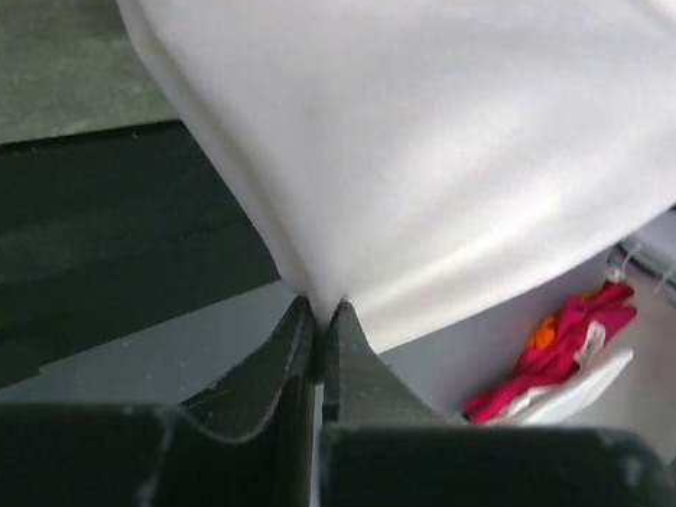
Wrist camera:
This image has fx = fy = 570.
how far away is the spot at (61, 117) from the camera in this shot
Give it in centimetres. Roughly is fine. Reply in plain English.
The spot at (61, 117) lies at roughly 23 centimetres from the camera.
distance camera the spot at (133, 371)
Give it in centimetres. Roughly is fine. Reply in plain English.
In camera coordinates, the spot at (133, 371) has a depth of 34 centimetres.
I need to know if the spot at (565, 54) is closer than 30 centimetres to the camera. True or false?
True
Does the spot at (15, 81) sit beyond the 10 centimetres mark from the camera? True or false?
True
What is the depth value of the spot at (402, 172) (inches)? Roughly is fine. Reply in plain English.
Relative to the camera, the spot at (402, 172) sits at a depth of 6 inches.
